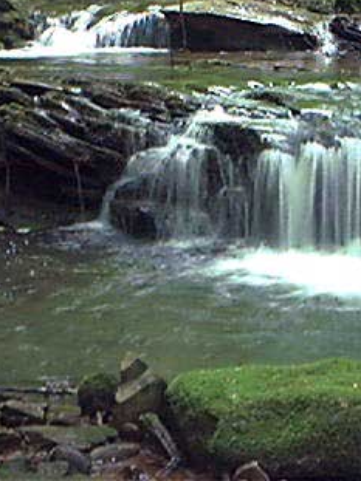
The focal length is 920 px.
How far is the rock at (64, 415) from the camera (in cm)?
513.7
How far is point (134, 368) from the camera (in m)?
5.18
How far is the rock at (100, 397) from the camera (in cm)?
518.0
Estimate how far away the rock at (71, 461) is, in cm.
452.7
